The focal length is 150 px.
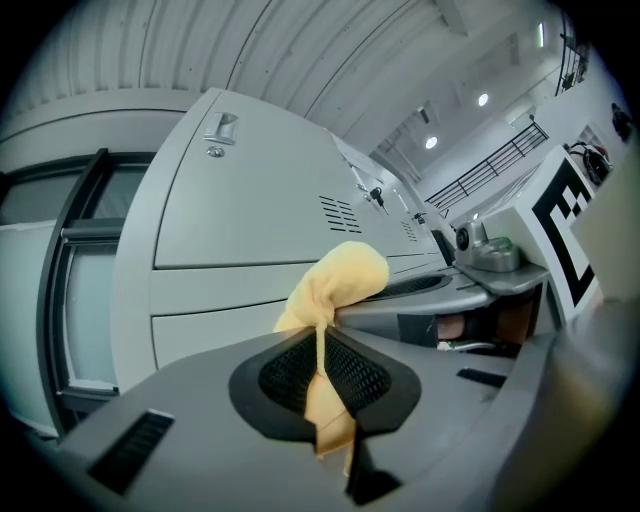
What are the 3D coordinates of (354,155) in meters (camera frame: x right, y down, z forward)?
(0.117, -0.321, 0.440)

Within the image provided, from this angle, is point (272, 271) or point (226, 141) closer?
point (272, 271)

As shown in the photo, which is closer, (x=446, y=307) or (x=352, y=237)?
(x=446, y=307)

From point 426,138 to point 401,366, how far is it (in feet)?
21.151

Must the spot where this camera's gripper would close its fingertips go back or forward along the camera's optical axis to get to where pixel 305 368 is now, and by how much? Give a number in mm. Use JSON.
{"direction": "back", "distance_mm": 24}

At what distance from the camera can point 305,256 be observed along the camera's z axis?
153 mm

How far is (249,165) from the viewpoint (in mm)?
162

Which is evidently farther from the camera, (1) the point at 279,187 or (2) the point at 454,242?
(2) the point at 454,242

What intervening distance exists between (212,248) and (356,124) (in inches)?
75.92

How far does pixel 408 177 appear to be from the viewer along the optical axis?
5126 mm

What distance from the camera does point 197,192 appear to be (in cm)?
11.2

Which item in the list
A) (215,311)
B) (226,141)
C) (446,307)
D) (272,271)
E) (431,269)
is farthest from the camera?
(431,269)

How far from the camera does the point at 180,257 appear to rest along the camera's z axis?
8.7cm

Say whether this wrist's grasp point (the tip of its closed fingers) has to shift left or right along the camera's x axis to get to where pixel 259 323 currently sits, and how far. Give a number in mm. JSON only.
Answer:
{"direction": "left", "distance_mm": 52}

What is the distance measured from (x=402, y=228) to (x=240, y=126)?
42.3 cm

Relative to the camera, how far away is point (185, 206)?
0.331ft

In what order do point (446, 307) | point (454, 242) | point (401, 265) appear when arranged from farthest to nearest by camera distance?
point (454, 242)
point (401, 265)
point (446, 307)

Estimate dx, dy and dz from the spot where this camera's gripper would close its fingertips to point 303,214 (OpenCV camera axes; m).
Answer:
(-0.026, -0.100, 0.068)

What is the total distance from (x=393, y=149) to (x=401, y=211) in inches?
205.24

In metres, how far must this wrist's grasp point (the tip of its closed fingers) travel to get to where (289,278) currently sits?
0.051

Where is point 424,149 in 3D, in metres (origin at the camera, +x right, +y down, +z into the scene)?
(3.768, -3.710, 4.130)

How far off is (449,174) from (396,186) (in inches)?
256.44

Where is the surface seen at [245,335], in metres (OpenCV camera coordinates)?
(-0.051, 0.058, 0.092)

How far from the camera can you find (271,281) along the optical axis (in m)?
0.121

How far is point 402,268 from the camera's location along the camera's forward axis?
0.273m

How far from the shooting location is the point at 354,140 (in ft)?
4.741

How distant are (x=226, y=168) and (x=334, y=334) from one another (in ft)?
0.636
